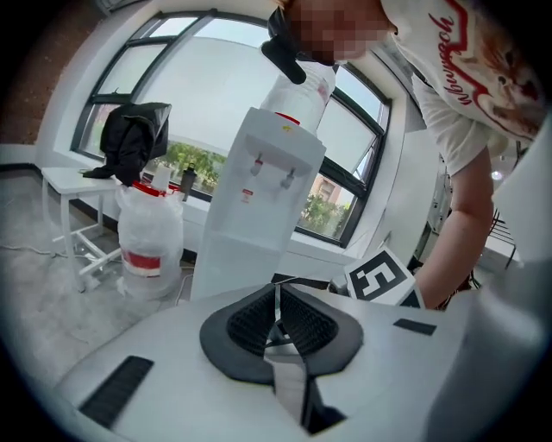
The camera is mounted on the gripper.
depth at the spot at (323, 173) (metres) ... 1.190
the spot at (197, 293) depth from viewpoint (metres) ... 0.448
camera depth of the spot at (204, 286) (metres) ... 0.448
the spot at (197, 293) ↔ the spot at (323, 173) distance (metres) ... 1.316
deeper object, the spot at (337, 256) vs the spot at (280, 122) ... spot at (337, 256)
